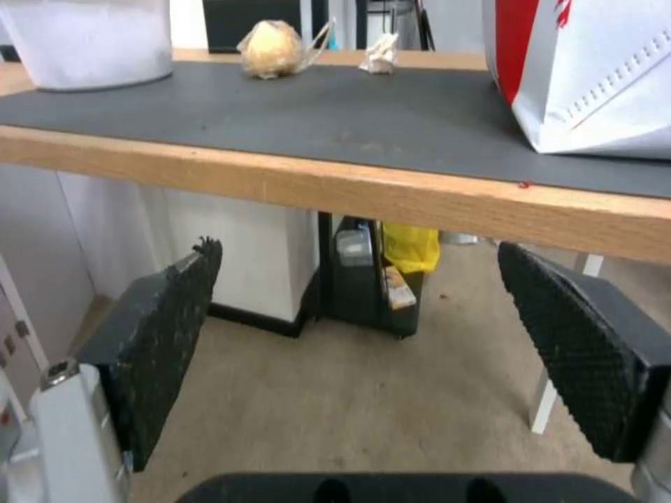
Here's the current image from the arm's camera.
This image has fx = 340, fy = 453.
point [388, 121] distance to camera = 33.2 cm
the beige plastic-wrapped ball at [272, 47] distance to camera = 50.0 cm
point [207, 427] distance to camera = 103.7 cm
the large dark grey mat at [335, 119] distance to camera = 34.2 cm
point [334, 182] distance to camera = 24.3 cm
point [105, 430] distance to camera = 6.7 cm
